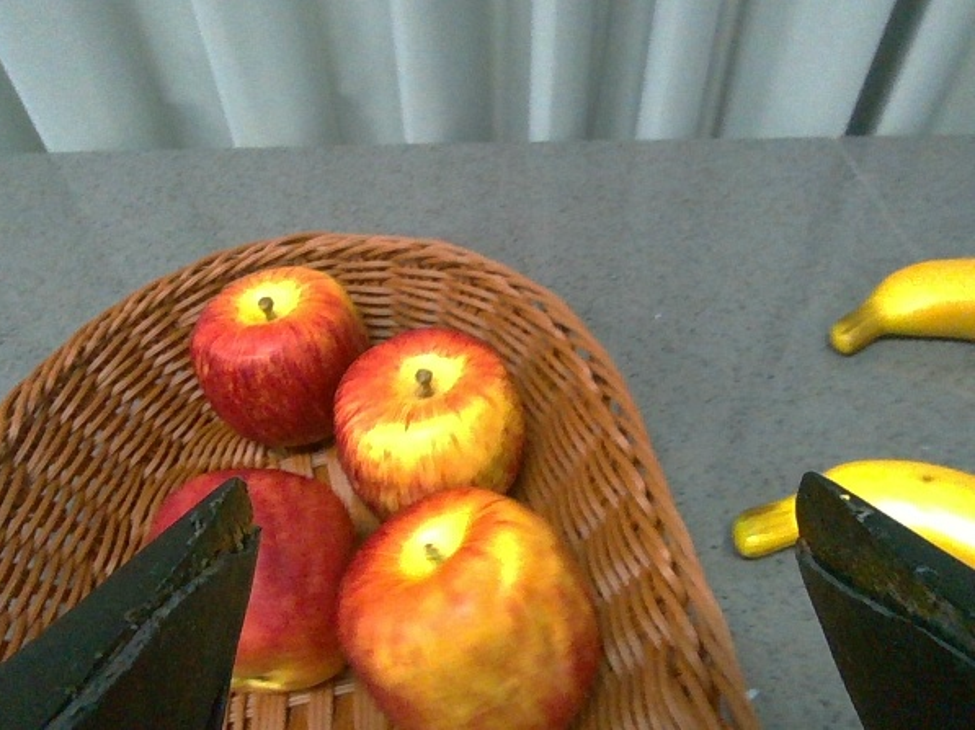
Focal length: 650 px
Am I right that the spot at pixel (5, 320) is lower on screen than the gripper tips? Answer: no
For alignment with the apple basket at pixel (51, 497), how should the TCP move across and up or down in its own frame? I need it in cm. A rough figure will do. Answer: left by 16, then down by 10
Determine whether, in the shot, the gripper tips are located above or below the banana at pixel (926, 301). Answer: below
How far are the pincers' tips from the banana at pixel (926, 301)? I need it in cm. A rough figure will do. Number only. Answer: 32
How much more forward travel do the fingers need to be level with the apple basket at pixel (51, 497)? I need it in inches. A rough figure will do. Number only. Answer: 4
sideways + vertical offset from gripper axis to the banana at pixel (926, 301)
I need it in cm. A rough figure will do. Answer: right by 23, then down by 7
